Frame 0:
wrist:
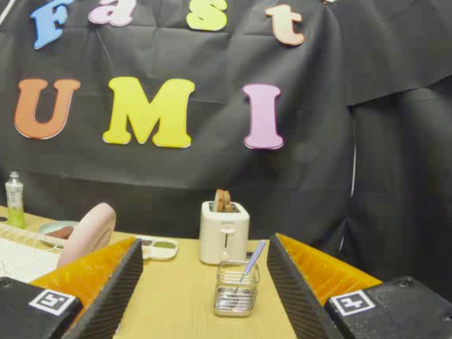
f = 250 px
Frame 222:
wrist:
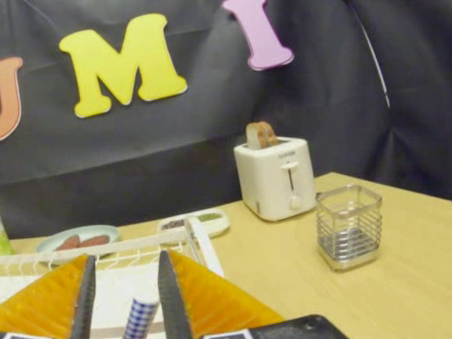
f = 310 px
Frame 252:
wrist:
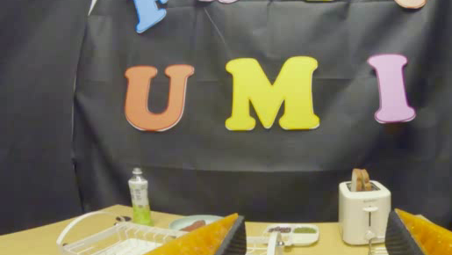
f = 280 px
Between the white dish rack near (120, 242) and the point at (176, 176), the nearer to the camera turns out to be the white dish rack near (120, 242).
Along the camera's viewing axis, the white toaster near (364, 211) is 60.0 cm out.
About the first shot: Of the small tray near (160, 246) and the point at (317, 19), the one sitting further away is the point at (317, 19).
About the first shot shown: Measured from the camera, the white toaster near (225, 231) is 61.7 cm away.
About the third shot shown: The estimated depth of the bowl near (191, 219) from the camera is 90.9 cm.
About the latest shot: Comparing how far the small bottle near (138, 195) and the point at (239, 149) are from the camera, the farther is the point at (239, 149).
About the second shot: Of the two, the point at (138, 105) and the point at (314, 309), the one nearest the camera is the point at (314, 309).
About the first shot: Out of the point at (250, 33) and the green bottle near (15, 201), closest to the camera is the green bottle near (15, 201).
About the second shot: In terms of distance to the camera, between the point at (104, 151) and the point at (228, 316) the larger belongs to the point at (104, 151).
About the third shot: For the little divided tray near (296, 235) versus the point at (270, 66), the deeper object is the point at (270, 66).
